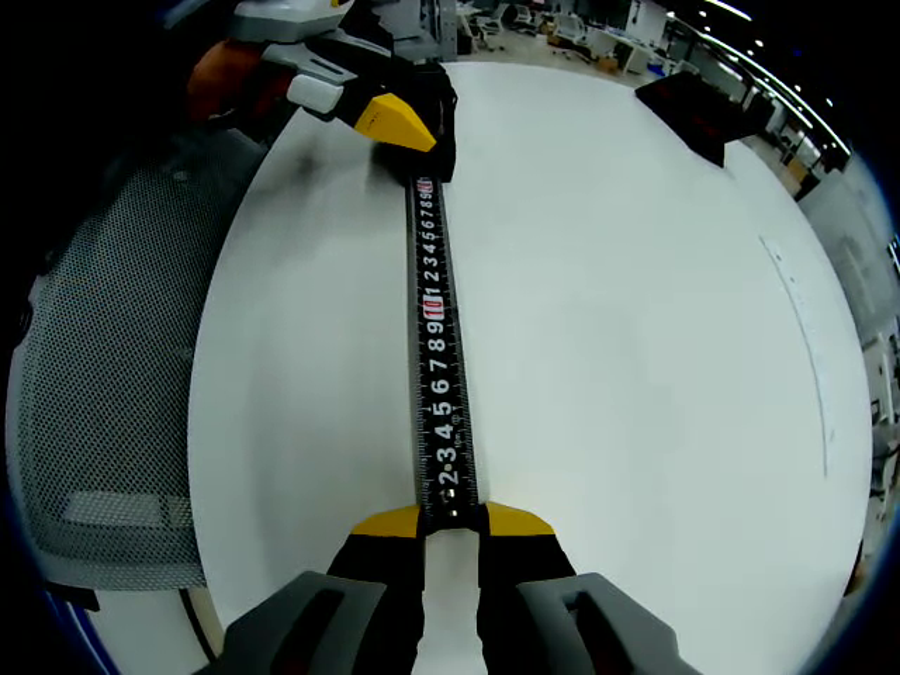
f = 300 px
Q: Estimate how far from the lens the black tape measure is.
(A) 1.4 inches
(B) 2.5 inches
(C) 4.2 inches
A: C
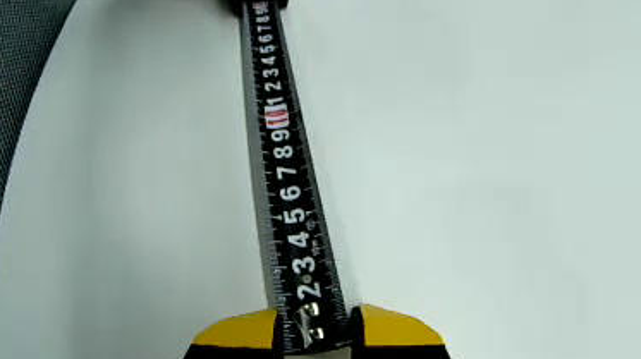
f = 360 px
Q: Estimate how far from the lens the tape measure is.
(A) 5.1 inches
(B) 10.1 inches
(C) 2.5 inches
(D) 1.3 inches
A: A
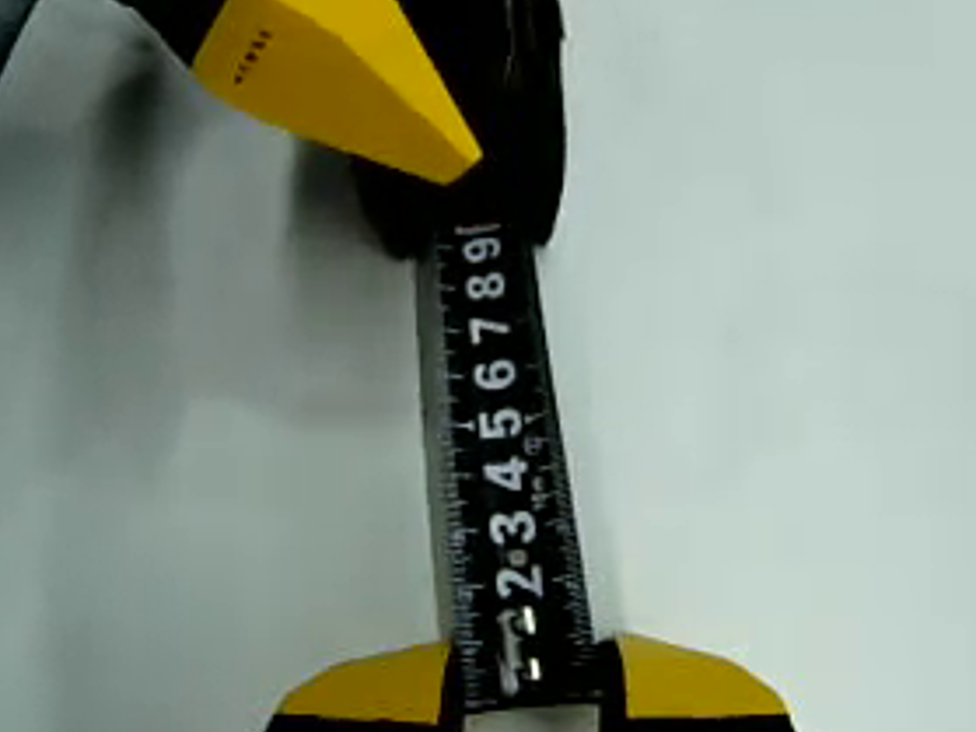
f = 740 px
Q: Estimate how far from the lens the tape measure is.
(A) 4.5 inches
(B) 8.2 inches
A: A
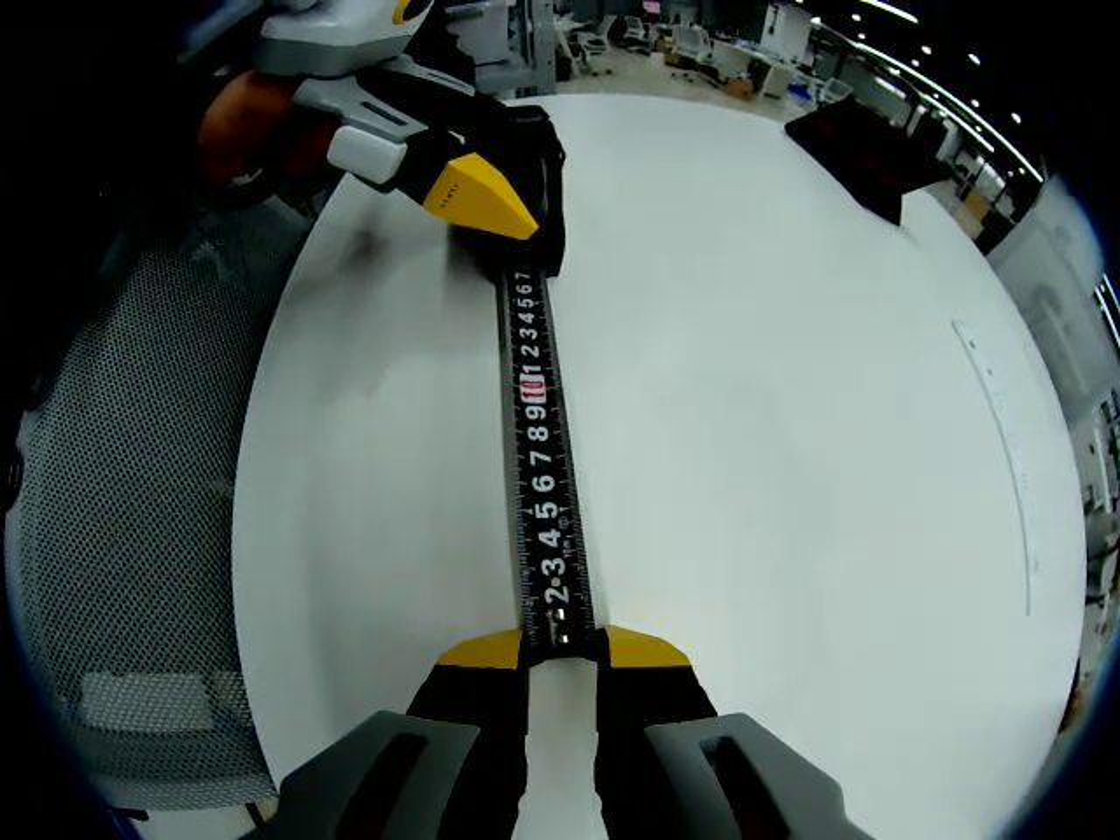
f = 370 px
Q: Estimate how far from the lens the black tape measure is.
(A) 4.1 inches
(B) 6.2 inches
(C) 9.3 inches
(D) 2.8 inches
A: A
